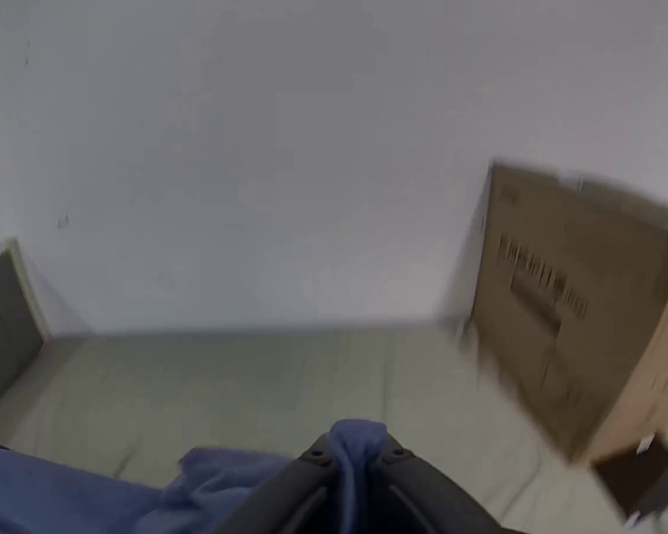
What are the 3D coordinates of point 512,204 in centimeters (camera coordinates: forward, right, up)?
(74.0, 43.9, 16.2)

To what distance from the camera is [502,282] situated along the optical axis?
2.608ft

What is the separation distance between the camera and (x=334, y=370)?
0.756m

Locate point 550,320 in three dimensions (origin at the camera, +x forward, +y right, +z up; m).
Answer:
(0.586, 0.447, -0.103)

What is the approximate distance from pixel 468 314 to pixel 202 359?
79.1 cm

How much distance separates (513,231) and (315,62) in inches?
24.66

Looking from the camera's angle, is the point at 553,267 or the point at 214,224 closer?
the point at 553,267

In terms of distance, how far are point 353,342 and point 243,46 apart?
2.634ft

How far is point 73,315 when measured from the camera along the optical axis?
3.057ft

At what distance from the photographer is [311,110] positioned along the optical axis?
750 mm

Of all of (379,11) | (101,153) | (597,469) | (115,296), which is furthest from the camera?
(115,296)

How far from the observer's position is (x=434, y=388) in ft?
2.251

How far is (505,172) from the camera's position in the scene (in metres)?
0.767

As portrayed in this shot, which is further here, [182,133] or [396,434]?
[182,133]

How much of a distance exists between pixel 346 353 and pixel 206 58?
2.679 ft

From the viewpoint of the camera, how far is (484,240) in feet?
2.964

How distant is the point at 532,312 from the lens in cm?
65.7

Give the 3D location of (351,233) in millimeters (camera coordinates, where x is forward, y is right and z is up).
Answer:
(881, 46, 91)

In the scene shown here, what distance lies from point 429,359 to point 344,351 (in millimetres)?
217

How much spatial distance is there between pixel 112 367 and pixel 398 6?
3.845 feet

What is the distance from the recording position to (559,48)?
664mm

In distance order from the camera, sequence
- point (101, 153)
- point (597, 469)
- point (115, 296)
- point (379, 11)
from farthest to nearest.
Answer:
point (115, 296) → point (101, 153) → point (379, 11) → point (597, 469)

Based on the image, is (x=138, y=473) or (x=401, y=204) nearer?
(x=138, y=473)
